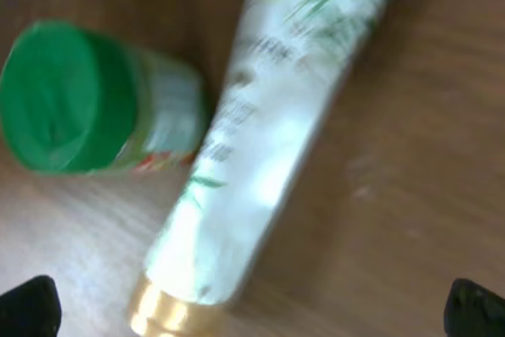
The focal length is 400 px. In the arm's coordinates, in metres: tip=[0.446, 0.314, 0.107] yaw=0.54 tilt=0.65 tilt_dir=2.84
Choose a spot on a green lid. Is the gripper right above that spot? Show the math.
Green lid: pixel (67, 94)
Going straight down, the gripper lands at: (354, 233)
Error right in the picture ≈ -0.100 m
Error up in the picture ≈ 0.062 m
Picture right, in the arm's axes = (cos(yaw), sin(yaw)) = (cos(0.54), sin(0.54)) = (0.858, 0.514)
Picture up, in the arm's axes = (-sin(yaw), cos(yaw)) = (-0.514, 0.858)
Move = error right · picture right + error up · picture up = -0.100 · (0.858, 0.514) + 0.062 · (-0.514, 0.858) = (-0.118, 0.002) m
New position = tip + move = (0.446, 0.314) + (-0.118, 0.002) = (0.328, 0.316) m
Distance to move = √((-0.118)² + 0.002²) = 0.118 m
Lined up (within 0.02 m)? 0.118 ≥ 0.02, so no
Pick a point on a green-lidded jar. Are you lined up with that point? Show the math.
Green-lidded jar: pixel (103, 108)
Going straight down, the gripper lands at: (354, 233)
Error right in the picture ≈ -0.083 m
Error up in the picture ≈ 0.056 m
Picture right, in the arm's axes = (cos(yaw), sin(yaw)) = (cos(0.54), sin(0.54)) = (0.858, 0.514)
Picture up, in the arm's axes = (-sin(yaw), cos(yaw)) = (-0.514, 0.858)
Move = error right · picture right + error up · picture up = -0.083 · (0.858, 0.514) + 0.056 · (-0.514, 0.858) = (-0.100, 0.005) m
New position = tip + move = (0.446, 0.314) + (-0.100, 0.005) = (0.346, 0.319) m
Distance to move = √((-0.100)² + 0.005²) = 0.100 m
Lined up (within 0.02 m)? 0.100 ≥ 0.02, so no
